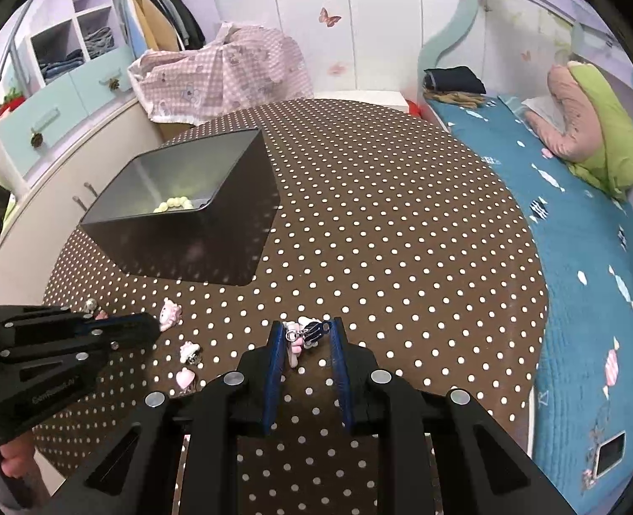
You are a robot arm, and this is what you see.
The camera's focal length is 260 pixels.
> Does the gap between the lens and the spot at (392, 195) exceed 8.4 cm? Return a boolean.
True
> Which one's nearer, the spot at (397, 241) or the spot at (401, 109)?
The spot at (397, 241)
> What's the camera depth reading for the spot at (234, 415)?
~6.3 cm
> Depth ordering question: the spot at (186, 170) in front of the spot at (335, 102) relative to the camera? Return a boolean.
True
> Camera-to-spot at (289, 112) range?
~36.4 cm
